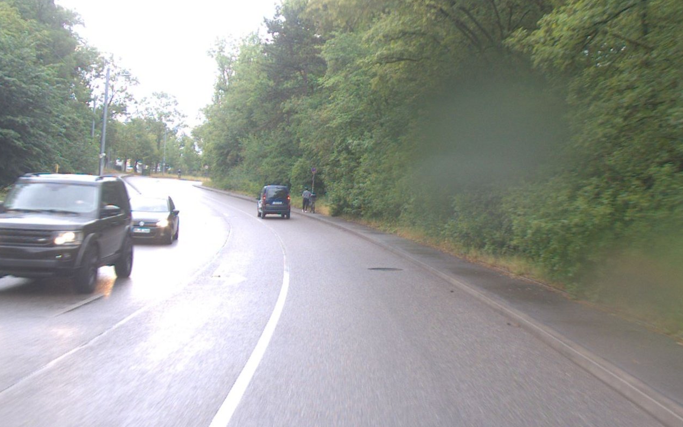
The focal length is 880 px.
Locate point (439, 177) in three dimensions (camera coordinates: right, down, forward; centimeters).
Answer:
(294, -103, 2601)

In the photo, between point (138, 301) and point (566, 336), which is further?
point (138, 301)

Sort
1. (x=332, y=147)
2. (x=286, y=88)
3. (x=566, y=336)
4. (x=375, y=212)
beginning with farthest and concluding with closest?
(x=286, y=88), (x=332, y=147), (x=375, y=212), (x=566, y=336)

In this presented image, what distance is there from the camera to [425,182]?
2738 centimetres

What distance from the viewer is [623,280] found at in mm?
12317

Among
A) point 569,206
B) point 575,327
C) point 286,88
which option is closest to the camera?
point 575,327

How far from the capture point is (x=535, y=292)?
1436cm

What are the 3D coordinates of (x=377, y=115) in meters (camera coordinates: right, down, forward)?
(1.97, -5.09, 47.85)

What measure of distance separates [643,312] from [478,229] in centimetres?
1109

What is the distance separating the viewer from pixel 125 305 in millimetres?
13341

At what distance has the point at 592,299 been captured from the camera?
1283 cm

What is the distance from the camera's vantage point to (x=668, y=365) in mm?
7693

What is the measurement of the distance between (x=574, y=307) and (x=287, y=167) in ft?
202

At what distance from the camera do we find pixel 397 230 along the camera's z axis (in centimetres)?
3496

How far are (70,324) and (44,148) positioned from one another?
29.9 meters

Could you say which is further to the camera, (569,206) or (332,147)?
(332,147)

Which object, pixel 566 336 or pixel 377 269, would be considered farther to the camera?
pixel 377 269

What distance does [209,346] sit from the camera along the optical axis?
954 cm

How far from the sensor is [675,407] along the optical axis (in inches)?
247

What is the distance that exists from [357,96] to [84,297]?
32.7 m

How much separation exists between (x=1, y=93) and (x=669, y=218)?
1222 inches

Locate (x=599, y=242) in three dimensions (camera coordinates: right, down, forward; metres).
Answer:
(3.84, 0.41, 12.83)

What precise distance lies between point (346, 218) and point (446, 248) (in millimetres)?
22784
